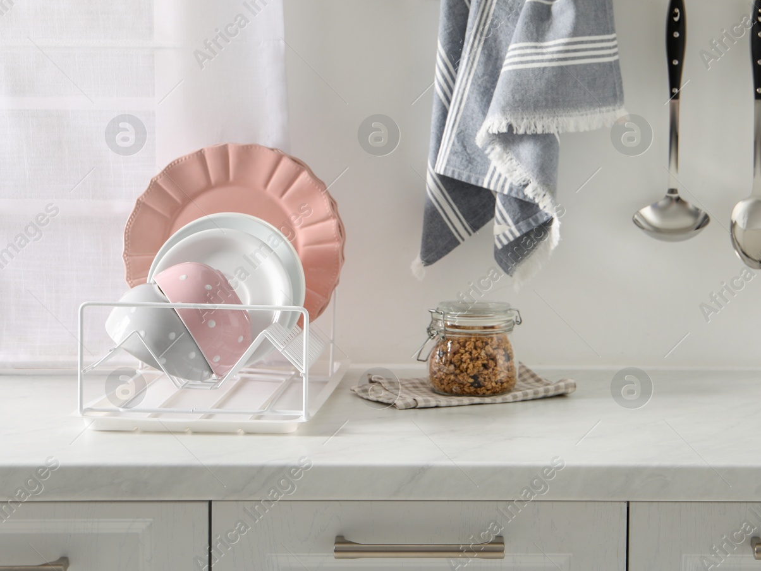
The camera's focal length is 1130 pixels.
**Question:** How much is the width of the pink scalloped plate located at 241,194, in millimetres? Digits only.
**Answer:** 229

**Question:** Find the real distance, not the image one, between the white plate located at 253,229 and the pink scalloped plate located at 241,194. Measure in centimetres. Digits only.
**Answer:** 6.3

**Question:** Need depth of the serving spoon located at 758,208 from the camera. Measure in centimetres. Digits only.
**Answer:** 132.9

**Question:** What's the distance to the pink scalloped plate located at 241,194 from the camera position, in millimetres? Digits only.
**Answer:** 1273

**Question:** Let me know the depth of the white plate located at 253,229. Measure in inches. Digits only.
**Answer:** 48.5

